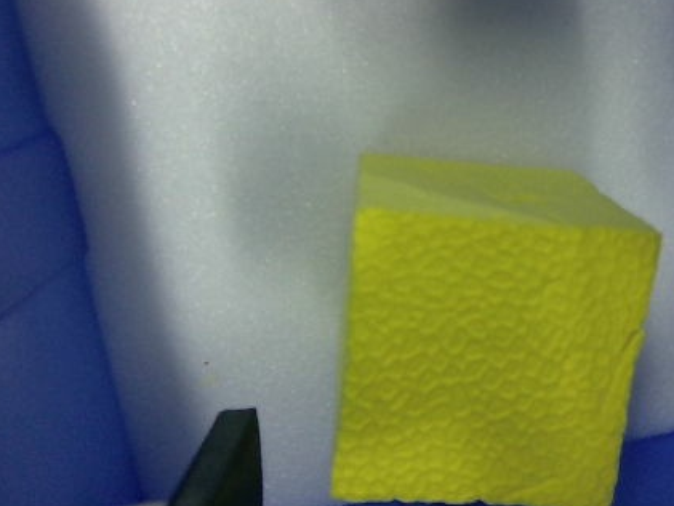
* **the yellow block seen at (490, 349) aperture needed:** 0.058 m
